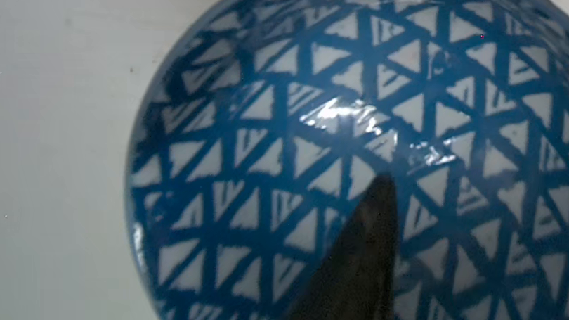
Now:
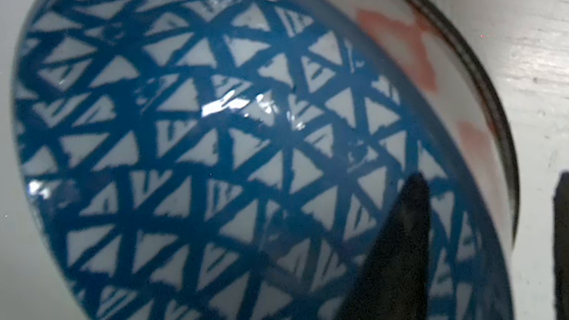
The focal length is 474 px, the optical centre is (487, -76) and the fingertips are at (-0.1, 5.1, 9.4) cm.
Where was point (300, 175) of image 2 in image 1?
[357, 181]
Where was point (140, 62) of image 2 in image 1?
[246, 67]
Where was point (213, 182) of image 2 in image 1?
[276, 192]
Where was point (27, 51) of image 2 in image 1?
[187, 51]
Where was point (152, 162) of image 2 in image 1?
[230, 172]
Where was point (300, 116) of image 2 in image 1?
[364, 123]
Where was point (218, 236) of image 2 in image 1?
[284, 247]
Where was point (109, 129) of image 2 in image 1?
[206, 136]
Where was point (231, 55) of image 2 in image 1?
[311, 63]
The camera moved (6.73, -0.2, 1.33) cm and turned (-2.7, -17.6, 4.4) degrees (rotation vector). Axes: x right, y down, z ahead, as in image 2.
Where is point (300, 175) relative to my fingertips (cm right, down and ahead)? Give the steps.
Match in image 1: (357, 181)
Lens distortion: small
With the camera's turn undone = (357, 181) rotated by (2.7, 17.6, -4.4) degrees = (525, 149)
Disparity in x = 525 - 300 = 225 px
Pixels from centre = 525 - 487 = 38 px
Depth = (focal length · move right - pixels from centre · move ahead) / disparity = (474 · 6.73 - 38 · 1.33) / 225 = (3190.02 - 50.54) / 225 = 3139.48 / 225 = 14.0 cm
Right of the camera ≈ -5.5 cm
Down from the camera ≈ 6.9 cm
From the fingertips = (right, down, depth) - fingertips = (-5.5, 6.9, 14.0) - (-0.1, 5.1, 9.4) = (-5.4, 1.8, 4.6) cm
Between the fingers? no
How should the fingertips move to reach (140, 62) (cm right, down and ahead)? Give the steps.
Match in image 1: (246, 67)
Lens distortion: small
With the camera's turn undone = (246, 67) rotated by (2.7, 17.6, -4.4) degrees = (420, 42)
Disparity in x = 420 - 140 = 280 px
Pixels from centre = 420 - 487 = -67 px
Depth = (focal length · move right - pixels from centre · move ahead) / disparity = (474 · 6.73 - (-67) · 1.33) / 280 = (3190.02 - (-89.11)) / 280 = 3279.13 / 280 = 11.7 cm
Right of the camera ≈ -8.6 cm
Down from the camera ≈ 3.2 cm
From the fingertips = (right, down, depth) - fingertips = (-8.6, 3.2, 11.7) - (-0.1, 5.1, 9.4) = (-8.5, -1.9, 2.3) cm
Between the fingers? no
